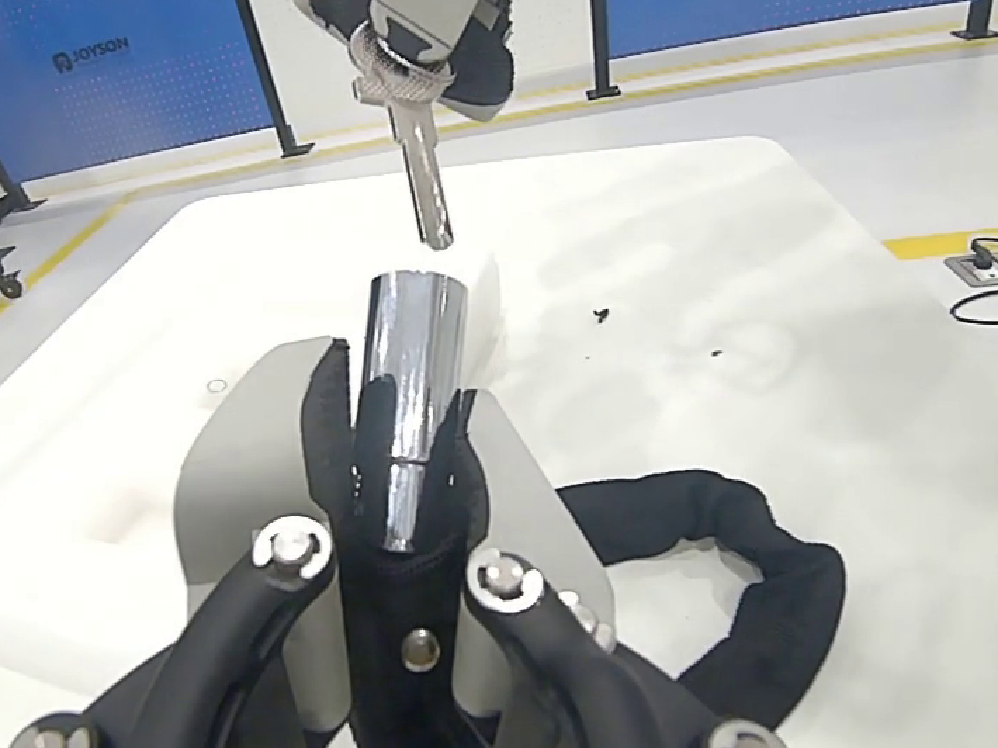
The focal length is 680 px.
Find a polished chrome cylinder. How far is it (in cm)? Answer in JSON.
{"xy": [415, 311], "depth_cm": 12.3}
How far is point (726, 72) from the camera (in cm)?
279.9
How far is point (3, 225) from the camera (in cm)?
336.1
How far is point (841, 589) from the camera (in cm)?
22.1
